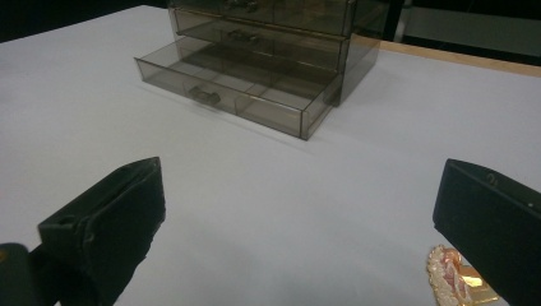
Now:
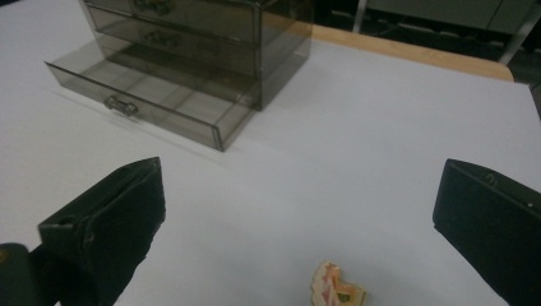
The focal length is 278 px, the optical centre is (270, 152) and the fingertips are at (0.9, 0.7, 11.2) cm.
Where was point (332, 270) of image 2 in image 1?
[450, 255]
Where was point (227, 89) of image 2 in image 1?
[304, 85]
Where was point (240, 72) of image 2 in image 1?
[320, 67]
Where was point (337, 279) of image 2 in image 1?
[459, 264]
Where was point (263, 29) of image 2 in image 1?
[353, 24]
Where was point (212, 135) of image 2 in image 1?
[299, 121]
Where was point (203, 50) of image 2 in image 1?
[285, 46]
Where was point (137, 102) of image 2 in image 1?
[221, 91]
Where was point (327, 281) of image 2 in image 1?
[447, 264]
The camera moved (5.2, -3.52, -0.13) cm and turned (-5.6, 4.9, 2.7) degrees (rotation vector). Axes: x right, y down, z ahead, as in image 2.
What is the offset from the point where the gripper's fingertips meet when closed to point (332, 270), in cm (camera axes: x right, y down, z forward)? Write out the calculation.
Match in image 1: (450, 255)
Lens distortion: small
Without the rotation = (450, 255) rotated by (5.6, -4.9, -2.7) degrees = (417, 214)
Shift in x = 417 - 332 = 85 px
Pixels from centre = 417 - 270 = 147 px
Depth = (focal length · move right - pixels from centre · move ahead) / shift = (278 · 5.2 - 147 · (-0.13)) / 85 = (1445.6 - (-19.11)) / 85 = 1464.71 / 85 = 17.2 cm
Right of the camera = (x - centre x) · depth / focal length = (332 - 270) · 17.2 / 278 = 3.8 cm
Down from the camera = (y - centre y) · depth / focal length = (270 - 152) · 17.2 / 278 = 7.3 cm
From the fingertips = (right, down, depth) - fingertips = (3.8, 7.3, 17.2) - (0.9, 0.7, 11.2) = (2.9, 6.6, 6.0) cm
Would the fingertips close on that exact spot? no
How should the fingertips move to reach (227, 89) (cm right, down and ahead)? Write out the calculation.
Match in image 1: (304, 85)
Lens distortion: small
Without the rotation = (304, 85) rotated by (5.6, -4.9, -2.7) degrees = (277, 55)
Shift in x = 277 - 227 = 50 px
Pixels from centre = 277 - 270 = 7 px
Depth = (focal length · move right - pixels from centre · move ahead) / shift = (278 · 5.2 - 7 · (-0.13)) / 50 = (1445.6 - (-0.91)) / 50 = 1446.51 / 50 = 28.9 cm
Right of the camera = (x - centre x) · depth / focal length = (227 - 270) · 28.9 / 278 = -4.5 cm
Down from the camera = (y - centre y) · depth / focal length = (89 - 152) · 28.9 / 278 = -6.5 cm
From the fingertips = (right, down, depth) - fingertips = (-4.5, -6.5, 28.9) - (0.9, 0.7, 11.2) = (-5.4, -7.2, 17.7) cm
Would the fingertips close on that exact spot? no
